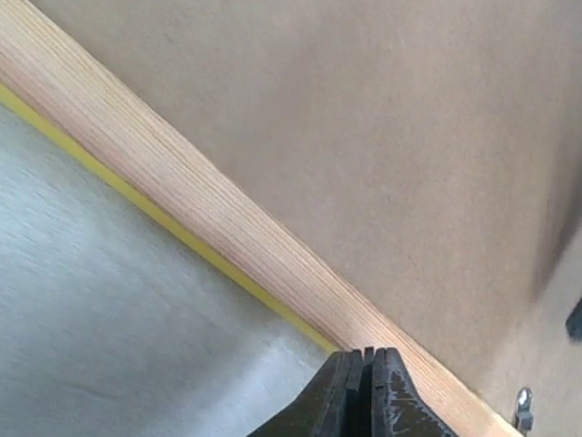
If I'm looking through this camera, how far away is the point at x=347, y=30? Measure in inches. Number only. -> 6.5
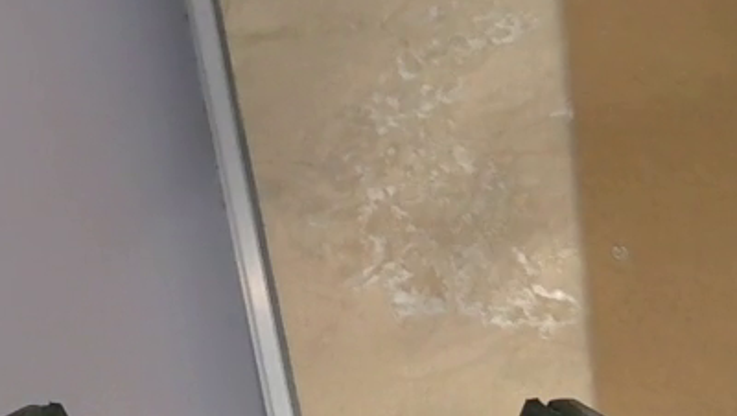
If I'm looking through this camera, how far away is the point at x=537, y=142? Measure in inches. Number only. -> 11.5
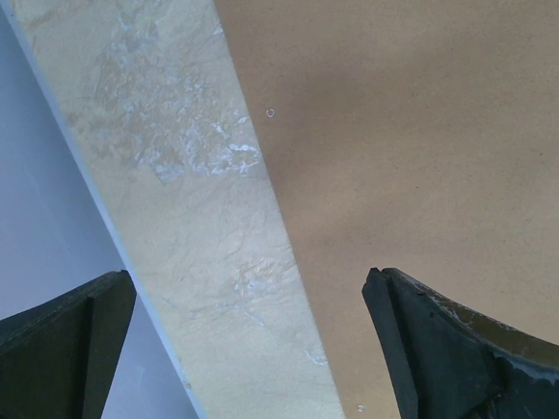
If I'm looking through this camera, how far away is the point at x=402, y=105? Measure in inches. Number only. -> 8.5
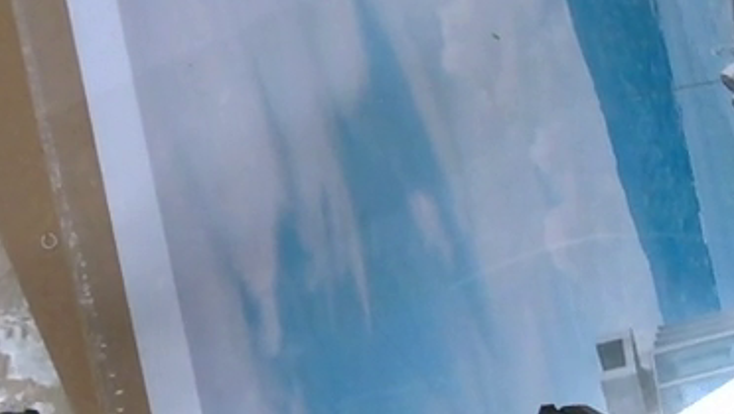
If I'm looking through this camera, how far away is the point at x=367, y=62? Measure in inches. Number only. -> 10.6
